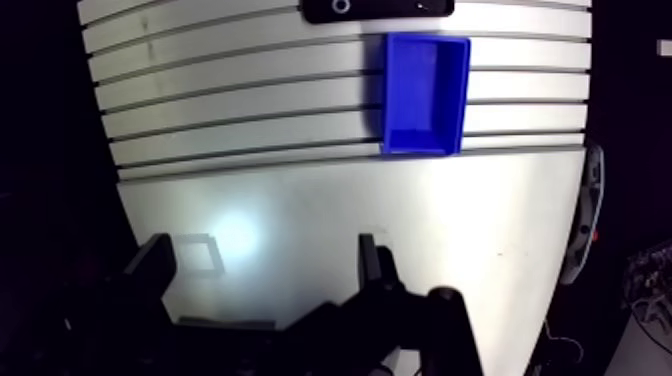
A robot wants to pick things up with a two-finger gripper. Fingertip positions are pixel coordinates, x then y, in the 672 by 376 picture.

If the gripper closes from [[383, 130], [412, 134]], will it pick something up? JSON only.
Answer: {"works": false, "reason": "off_balance"}

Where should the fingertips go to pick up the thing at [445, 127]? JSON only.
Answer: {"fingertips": [[437, 78], [476, 76]]}

